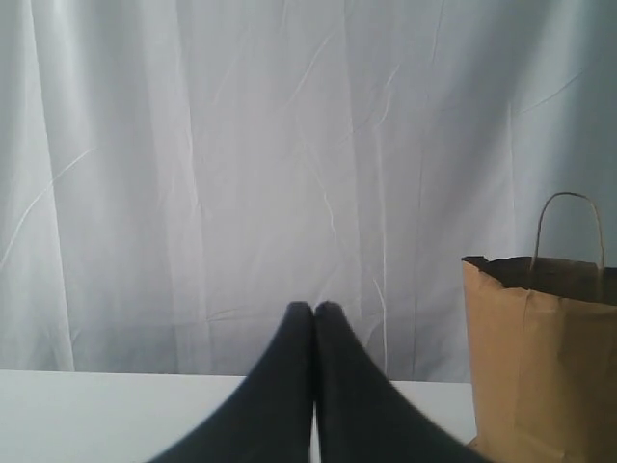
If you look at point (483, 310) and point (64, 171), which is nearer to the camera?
point (483, 310)

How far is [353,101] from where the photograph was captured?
76.8cm

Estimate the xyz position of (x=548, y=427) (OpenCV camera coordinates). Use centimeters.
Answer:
(20.2, 18.4, 40.4)

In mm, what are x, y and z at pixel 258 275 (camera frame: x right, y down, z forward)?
(-85, 115, 824)

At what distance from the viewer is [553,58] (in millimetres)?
729

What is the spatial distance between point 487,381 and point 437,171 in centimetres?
38.8

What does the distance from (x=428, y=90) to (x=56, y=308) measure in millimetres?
739

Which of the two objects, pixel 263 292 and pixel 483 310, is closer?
pixel 483 310

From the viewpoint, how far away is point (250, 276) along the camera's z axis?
0.82 meters

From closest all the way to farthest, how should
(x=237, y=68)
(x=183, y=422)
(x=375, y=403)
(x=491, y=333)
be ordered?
(x=375, y=403) → (x=491, y=333) → (x=183, y=422) → (x=237, y=68)

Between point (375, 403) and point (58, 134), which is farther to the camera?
point (58, 134)

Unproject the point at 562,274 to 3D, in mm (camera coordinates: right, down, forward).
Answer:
(276, 71, 520)

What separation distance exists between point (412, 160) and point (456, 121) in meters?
0.09

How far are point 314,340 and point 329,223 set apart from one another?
2.353 ft

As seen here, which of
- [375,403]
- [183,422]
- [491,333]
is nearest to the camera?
[375,403]

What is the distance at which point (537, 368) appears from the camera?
41.0cm

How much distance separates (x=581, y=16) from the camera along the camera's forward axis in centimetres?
71.1

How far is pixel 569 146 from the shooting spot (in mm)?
760

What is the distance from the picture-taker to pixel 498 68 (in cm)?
74.2

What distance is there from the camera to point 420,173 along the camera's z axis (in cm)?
79.1

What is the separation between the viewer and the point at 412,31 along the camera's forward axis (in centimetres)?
73.5

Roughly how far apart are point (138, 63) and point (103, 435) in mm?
543

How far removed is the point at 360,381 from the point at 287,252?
741mm
